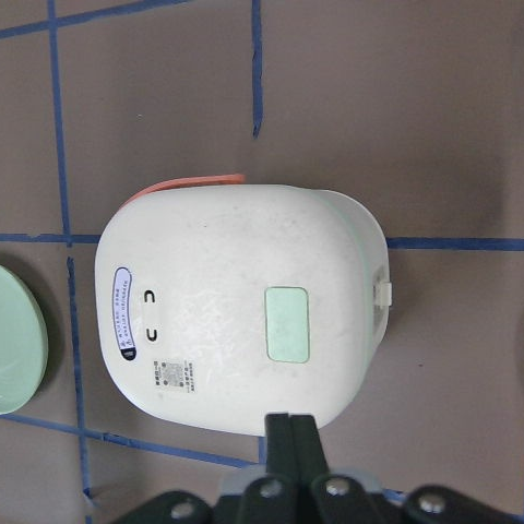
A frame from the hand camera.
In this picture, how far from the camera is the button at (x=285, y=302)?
29.2 centimetres
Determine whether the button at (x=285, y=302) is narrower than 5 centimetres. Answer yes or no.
yes
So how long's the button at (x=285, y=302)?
4.4 centimetres
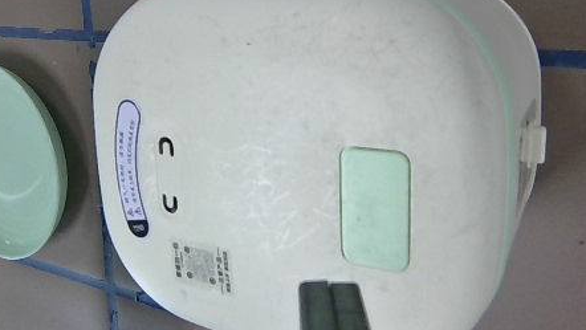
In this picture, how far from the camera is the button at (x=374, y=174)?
21.5 centimetres
